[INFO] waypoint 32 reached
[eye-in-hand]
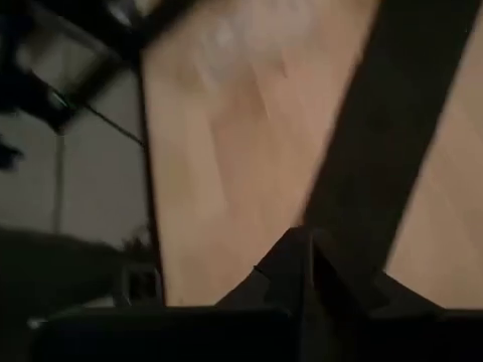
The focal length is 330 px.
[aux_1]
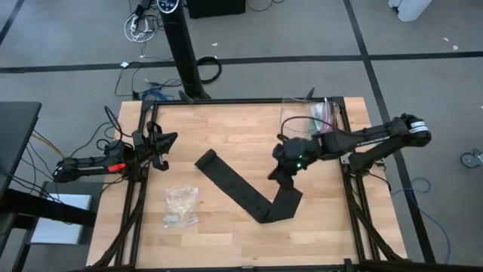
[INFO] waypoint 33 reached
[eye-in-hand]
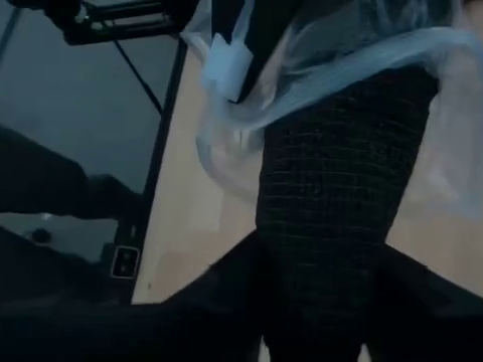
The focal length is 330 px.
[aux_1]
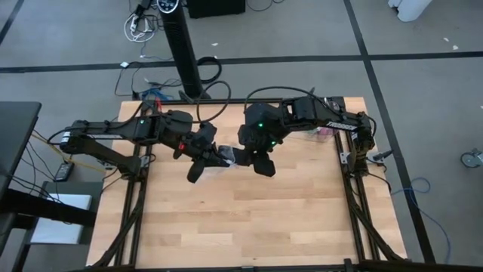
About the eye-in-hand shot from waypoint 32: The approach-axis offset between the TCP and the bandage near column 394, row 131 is 0.200 m.
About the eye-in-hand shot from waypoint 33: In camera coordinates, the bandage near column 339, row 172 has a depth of 0.080 m.
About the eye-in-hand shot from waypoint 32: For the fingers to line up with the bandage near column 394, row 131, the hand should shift 0.098 m right.
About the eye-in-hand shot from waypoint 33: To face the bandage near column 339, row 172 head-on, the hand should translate 0.005 m right and 0.030 m up.
